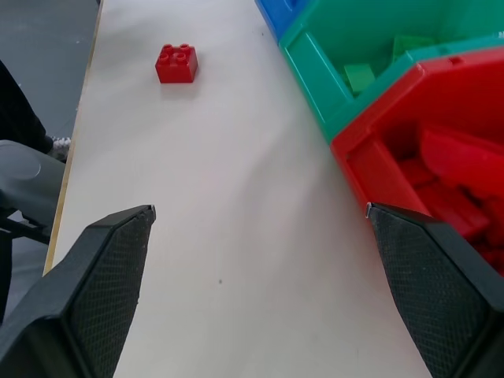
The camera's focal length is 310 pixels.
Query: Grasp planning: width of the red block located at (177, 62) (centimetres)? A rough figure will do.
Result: I'd estimate 4 centimetres.
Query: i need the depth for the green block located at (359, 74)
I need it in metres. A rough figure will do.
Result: About 0.23 metres.
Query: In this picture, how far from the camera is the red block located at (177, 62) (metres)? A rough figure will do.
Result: Close to 0.28 metres.
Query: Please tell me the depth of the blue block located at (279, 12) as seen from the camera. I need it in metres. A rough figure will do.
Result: The blue block located at (279, 12) sits about 0.28 metres away.
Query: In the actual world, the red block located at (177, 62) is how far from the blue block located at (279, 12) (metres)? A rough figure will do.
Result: Close to 0.10 metres.
